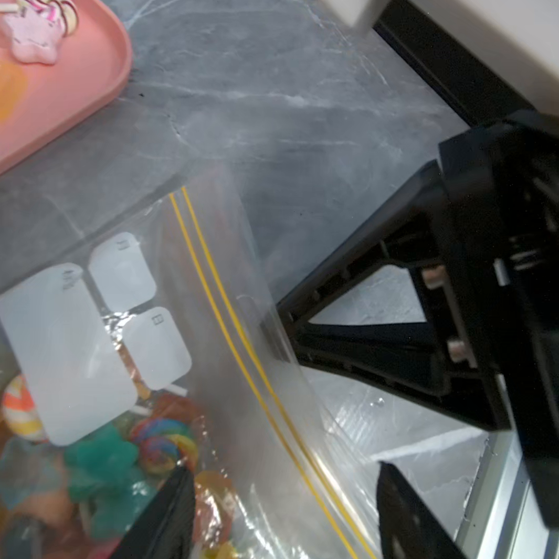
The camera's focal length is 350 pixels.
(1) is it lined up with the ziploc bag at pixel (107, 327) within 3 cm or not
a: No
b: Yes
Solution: a
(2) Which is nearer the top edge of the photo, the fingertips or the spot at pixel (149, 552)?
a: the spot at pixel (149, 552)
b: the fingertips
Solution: b
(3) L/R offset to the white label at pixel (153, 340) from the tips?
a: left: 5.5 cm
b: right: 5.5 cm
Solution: a
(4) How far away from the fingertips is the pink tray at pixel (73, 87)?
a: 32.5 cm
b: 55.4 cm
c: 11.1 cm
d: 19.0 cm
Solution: d
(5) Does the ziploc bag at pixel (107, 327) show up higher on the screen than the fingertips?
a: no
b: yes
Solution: b
